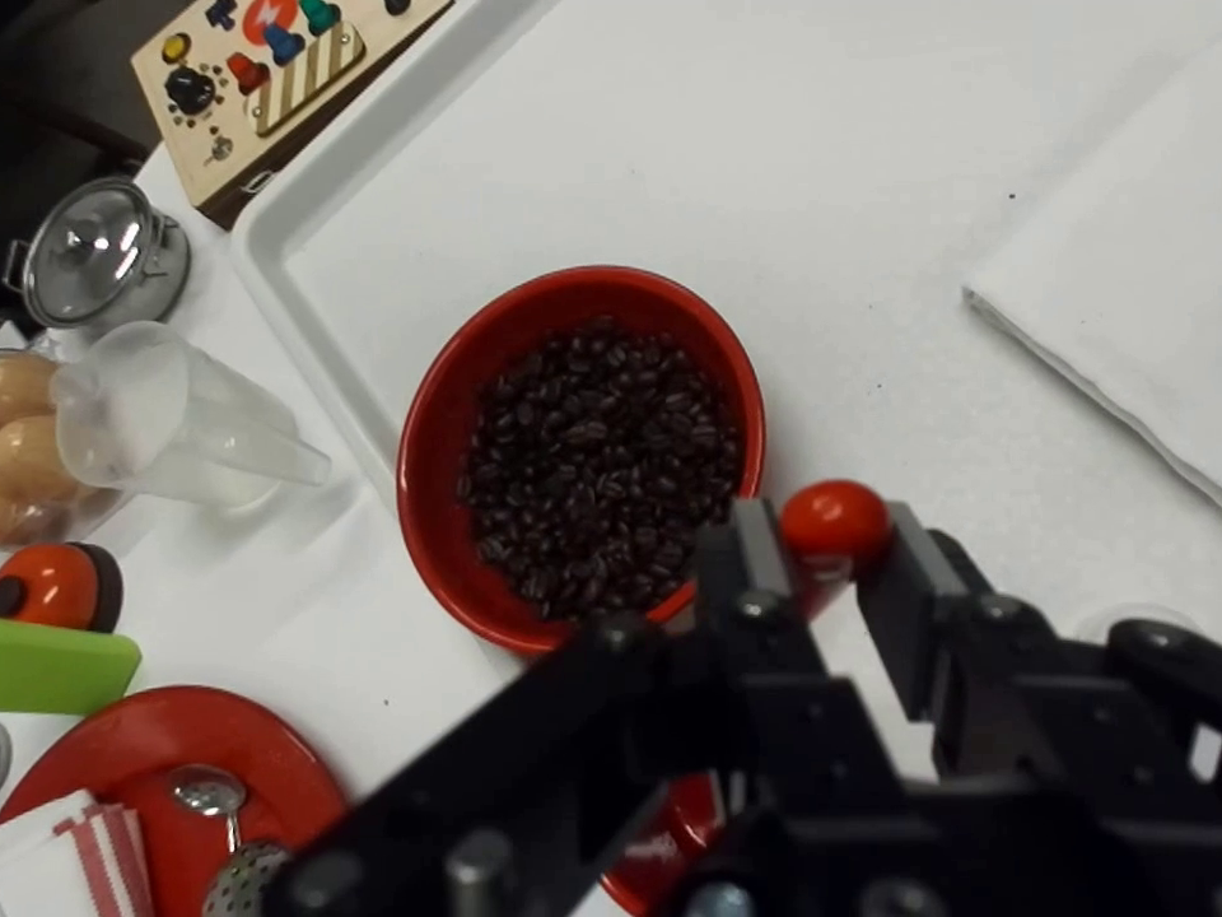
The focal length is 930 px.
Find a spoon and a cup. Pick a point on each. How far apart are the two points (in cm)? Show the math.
Spoon: at (213, 794), depth ~ 44.6 cm
Cup: at (172, 428), depth ~ 42.1 cm
Offset across the image ~ 17.4 cm
Depth offset = 44.6 - 42.1 = 2.5 cm
Distance = sqrt(offset across the image**2 + depth offset**2) = sqrt(17.4**2 + 2.5**2) = 17.6 cm
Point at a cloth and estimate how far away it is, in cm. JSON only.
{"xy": [60, 867], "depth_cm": 43.4}
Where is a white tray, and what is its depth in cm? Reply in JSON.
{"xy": [789, 150], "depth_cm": 44.5}
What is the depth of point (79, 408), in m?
0.444
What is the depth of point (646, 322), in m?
0.404
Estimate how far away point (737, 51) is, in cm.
47.2
